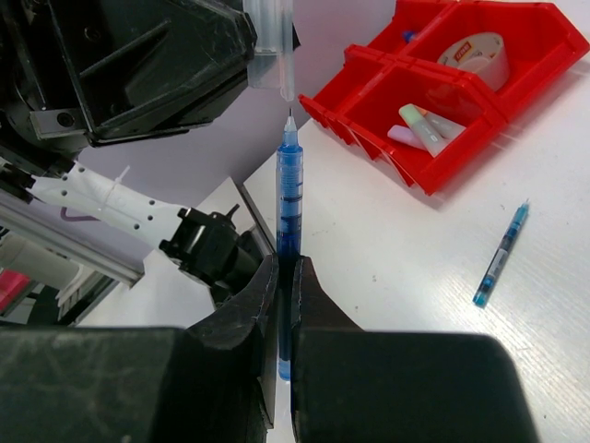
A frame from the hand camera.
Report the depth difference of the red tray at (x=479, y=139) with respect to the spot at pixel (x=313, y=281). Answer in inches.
11.8

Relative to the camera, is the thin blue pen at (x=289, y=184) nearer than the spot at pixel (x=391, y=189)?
Yes

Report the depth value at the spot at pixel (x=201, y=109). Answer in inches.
5.7

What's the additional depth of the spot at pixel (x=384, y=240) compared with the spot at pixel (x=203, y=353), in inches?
16.2

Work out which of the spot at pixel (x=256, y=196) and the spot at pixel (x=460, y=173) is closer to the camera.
spot at pixel (x=460, y=173)

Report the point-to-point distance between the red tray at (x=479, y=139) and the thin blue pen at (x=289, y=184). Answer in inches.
14.3

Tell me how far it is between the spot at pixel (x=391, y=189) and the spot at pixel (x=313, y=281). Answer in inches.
15.8

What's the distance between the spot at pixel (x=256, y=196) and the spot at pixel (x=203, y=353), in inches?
25.6

